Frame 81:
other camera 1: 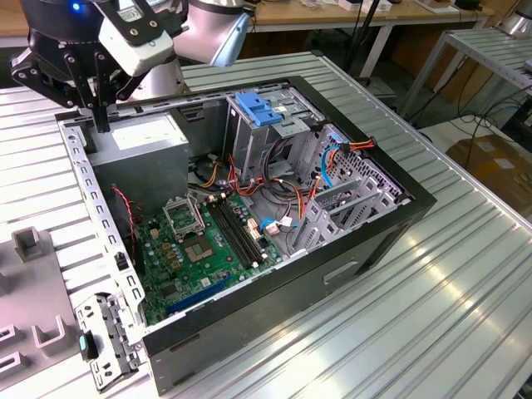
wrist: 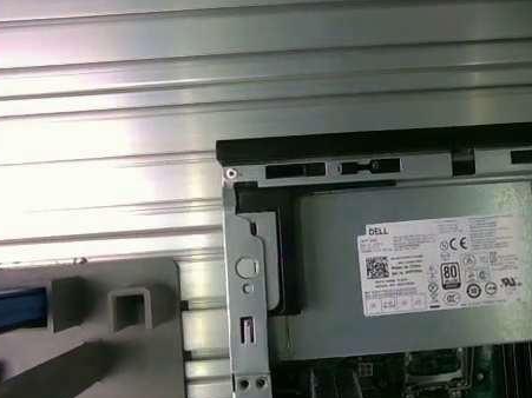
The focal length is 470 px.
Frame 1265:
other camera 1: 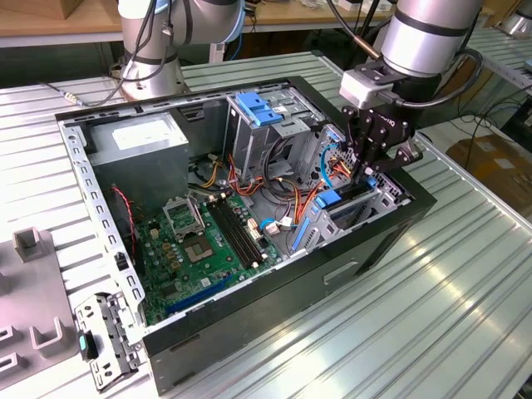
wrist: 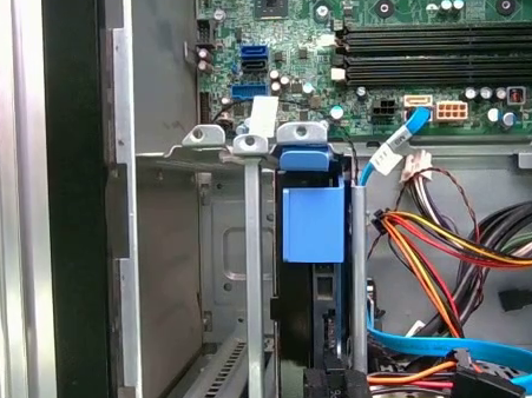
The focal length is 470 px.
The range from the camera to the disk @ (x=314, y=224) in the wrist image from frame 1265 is 0.161 meters.
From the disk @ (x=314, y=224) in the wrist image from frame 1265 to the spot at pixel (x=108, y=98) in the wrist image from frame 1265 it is 0.080 meters.
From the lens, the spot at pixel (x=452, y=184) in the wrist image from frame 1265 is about 0.297 meters away.
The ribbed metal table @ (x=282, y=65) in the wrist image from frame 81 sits 0.389 meters from the camera.
